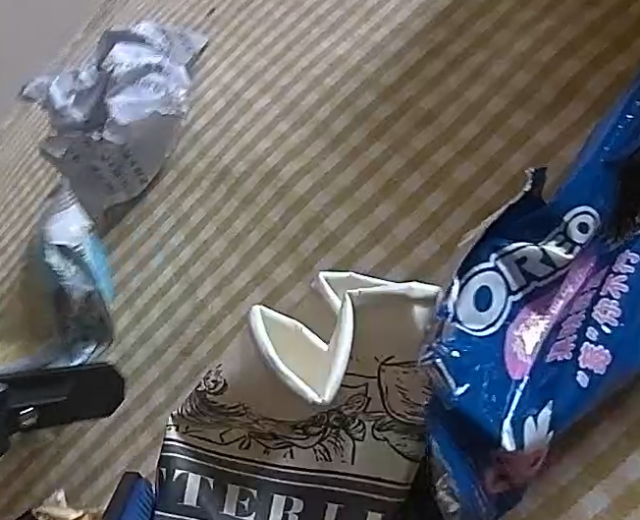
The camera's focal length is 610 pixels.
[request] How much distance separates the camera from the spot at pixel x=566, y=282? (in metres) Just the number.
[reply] 0.113
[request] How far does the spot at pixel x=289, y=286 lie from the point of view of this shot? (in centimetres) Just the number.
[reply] 18.9
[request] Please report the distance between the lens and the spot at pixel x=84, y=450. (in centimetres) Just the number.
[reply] 20.6
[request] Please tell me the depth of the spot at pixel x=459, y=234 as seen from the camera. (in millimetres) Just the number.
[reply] 166
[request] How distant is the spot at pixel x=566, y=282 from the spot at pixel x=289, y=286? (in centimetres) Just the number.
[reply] 9.6
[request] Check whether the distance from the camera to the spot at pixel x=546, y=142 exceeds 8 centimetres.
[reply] Yes.
